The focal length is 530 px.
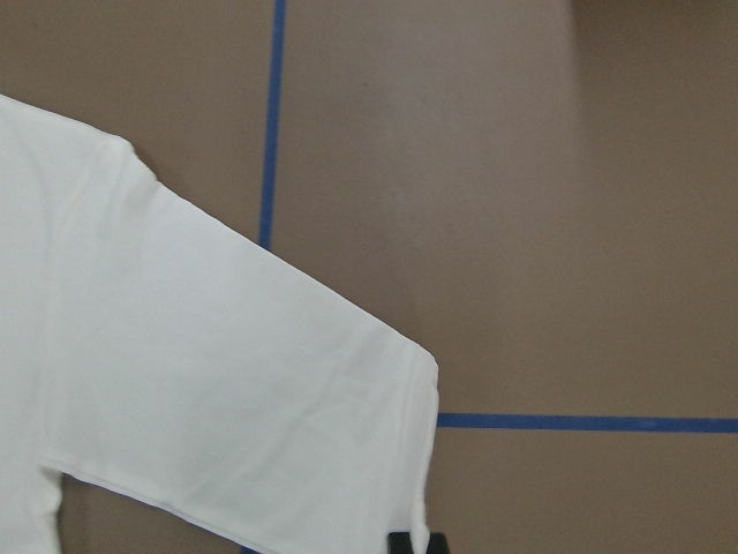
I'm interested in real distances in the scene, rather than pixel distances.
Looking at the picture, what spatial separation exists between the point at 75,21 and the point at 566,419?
515 mm

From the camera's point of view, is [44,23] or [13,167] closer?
[13,167]

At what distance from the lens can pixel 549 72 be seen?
433 mm

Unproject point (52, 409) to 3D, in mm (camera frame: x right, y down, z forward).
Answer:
(-230, 97, 384)

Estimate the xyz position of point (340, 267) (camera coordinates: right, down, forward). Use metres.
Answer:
(-0.023, -0.006, 0.405)

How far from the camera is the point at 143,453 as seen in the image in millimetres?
381

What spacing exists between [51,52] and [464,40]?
350 millimetres

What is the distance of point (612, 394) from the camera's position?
0.380 meters

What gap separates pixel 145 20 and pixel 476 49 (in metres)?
0.283

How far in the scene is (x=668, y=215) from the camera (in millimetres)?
405

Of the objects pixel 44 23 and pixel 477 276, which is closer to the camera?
pixel 477 276

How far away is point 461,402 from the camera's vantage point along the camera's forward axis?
1.254 feet

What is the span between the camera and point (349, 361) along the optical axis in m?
0.384

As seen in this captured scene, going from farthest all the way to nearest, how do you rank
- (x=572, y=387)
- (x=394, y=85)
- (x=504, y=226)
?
(x=394, y=85)
(x=504, y=226)
(x=572, y=387)

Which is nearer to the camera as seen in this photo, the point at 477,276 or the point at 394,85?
the point at 477,276

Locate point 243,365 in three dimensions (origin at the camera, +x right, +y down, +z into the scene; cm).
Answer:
(-9.2, 6.6, 39.0)

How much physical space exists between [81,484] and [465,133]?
38.7 cm

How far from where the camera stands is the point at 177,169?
0.427 meters

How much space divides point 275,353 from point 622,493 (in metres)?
0.261

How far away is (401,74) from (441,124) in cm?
5.4

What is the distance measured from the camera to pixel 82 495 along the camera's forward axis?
378mm

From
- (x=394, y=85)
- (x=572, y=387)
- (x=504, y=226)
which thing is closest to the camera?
(x=572, y=387)

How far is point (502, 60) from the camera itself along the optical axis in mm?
436
